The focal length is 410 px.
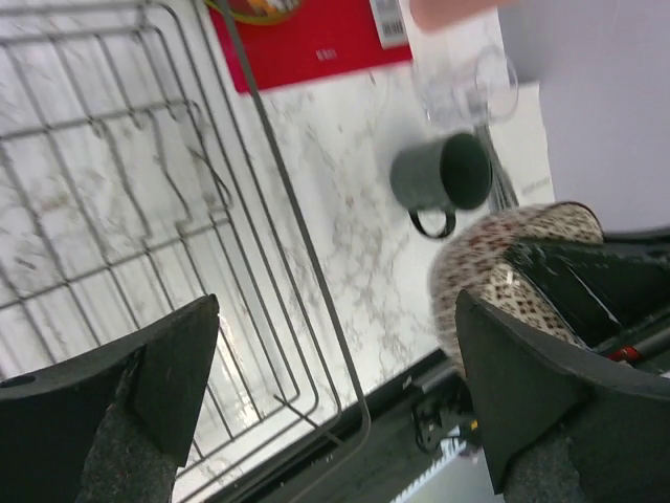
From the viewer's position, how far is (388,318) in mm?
512

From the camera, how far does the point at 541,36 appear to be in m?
0.643

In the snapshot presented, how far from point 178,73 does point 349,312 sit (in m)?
0.300

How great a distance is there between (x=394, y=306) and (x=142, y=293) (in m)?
0.290

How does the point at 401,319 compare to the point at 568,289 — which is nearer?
the point at 568,289

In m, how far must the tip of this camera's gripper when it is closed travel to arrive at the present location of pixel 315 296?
0.306

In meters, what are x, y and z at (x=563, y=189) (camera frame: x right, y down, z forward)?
(0.381, -0.110, 0.698)

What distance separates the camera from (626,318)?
0.732 ft

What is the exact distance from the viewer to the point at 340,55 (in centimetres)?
45.8

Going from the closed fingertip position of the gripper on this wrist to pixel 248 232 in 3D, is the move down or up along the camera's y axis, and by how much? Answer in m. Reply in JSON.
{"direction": "up", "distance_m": 0.040}

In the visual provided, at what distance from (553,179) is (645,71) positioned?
19.9 cm

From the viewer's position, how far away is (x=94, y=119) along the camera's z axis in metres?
0.332

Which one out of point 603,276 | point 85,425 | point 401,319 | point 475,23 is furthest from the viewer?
point 475,23

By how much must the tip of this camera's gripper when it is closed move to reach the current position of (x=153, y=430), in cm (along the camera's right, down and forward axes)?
(-4.3, 2.4, -5.1)

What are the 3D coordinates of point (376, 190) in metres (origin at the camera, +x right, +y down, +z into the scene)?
(0.043, -0.076, 0.495)

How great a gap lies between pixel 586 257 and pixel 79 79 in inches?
15.18

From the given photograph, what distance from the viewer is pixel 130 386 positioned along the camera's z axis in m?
0.087

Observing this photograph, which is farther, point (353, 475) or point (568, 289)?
point (353, 475)

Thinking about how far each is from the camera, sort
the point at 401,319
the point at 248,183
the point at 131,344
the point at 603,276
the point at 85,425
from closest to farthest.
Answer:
the point at 85,425 → the point at 131,344 → the point at 603,276 → the point at 248,183 → the point at 401,319

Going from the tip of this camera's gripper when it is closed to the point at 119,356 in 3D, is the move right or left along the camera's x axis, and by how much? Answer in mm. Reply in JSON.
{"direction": "left", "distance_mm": 47}

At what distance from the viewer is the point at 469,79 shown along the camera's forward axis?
582 mm

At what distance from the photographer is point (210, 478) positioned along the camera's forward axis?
39.4 cm

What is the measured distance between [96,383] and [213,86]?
36.5 centimetres

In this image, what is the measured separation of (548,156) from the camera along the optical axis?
27.38 inches

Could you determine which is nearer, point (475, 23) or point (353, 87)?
point (353, 87)

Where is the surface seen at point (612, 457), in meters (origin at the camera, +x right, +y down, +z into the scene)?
(0.043, 0.032, 0.064)

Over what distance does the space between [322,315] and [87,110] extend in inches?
11.51
